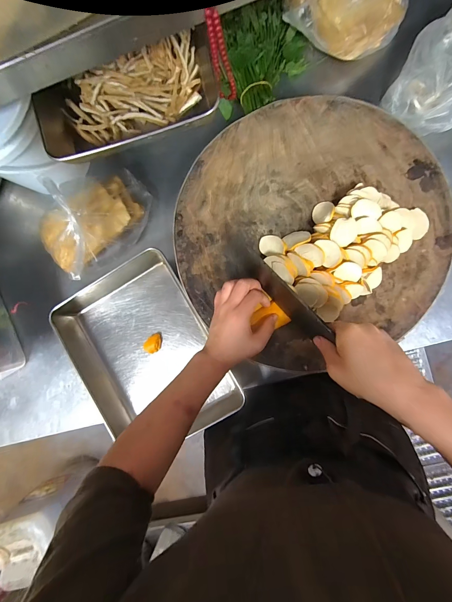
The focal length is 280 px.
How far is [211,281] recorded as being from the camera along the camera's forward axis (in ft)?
1.621

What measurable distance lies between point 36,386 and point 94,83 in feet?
1.979

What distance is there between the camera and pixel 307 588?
171 millimetres

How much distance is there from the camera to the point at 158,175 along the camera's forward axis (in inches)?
23.39

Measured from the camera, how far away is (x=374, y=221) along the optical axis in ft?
1.393

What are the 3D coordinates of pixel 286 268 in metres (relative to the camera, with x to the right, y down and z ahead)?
(0.099, -0.053, 0.450)

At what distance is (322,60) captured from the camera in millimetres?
538

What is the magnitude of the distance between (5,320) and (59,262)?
21.5 centimetres

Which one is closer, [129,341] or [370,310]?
[370,310]

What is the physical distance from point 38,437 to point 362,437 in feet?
2.177

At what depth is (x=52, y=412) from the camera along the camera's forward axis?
62.1 cm

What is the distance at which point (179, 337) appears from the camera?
0.585 metres

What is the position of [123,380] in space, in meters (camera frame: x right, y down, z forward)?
(-0.222, 0.171, 0.597)

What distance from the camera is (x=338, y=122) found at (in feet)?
1.534

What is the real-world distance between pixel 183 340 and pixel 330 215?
0.368 m

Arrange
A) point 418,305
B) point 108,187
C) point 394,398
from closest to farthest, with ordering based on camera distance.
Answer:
point 394,398, point 418,305, point 108,187

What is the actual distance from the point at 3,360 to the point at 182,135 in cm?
61.2

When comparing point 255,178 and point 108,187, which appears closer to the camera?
point 255,178

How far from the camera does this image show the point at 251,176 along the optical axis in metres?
0.486

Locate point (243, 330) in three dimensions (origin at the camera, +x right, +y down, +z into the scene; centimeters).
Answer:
(2.6, 4.3, 41.2)

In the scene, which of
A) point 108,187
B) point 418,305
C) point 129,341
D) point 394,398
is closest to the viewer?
point 394,398

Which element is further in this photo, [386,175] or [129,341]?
[129,341]

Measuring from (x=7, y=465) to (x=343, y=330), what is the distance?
5.513ft
